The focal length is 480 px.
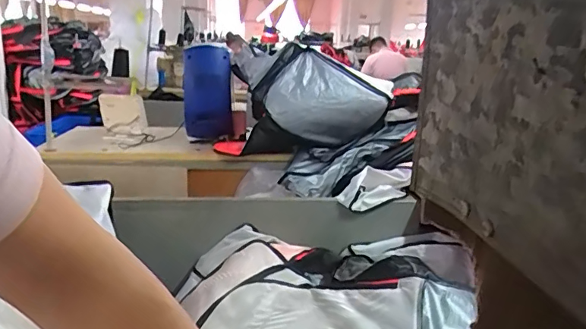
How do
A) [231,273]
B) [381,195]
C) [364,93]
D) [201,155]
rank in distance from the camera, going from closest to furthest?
1. [231,273]
2. [381,195]
3. [364,93]
4. [201,155]

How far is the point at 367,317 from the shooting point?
2.899ft

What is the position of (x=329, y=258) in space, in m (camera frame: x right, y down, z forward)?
(0.093, 0.239, 1.219)

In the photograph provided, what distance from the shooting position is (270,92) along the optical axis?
1.48m

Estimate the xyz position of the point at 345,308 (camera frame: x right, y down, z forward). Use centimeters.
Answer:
(10.1, 27.6, 92.5)

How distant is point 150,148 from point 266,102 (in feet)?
1.58

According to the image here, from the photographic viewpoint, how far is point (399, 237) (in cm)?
126.2

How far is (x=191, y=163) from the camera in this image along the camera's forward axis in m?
1.60

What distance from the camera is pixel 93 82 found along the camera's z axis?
1.59 m

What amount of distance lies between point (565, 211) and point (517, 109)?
5.3 cm

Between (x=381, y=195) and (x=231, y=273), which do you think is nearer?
(x=231, y=273)

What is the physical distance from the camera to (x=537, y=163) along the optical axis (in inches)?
8.12

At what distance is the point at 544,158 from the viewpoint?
0.20m

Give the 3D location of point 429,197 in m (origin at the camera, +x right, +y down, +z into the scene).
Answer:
(0.090, 0.022, 0.319)

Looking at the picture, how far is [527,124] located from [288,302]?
87.0 cm

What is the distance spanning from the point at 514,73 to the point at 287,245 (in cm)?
104.1

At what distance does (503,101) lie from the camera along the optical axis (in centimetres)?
23.2

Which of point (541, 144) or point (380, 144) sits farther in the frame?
point (380, 144)

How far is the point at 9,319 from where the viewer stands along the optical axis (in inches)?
28.99

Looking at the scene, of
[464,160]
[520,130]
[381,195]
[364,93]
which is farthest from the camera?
[364,93]

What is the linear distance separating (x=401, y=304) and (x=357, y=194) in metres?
0.42

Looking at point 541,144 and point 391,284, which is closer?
point 541,144

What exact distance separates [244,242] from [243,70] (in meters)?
0.59
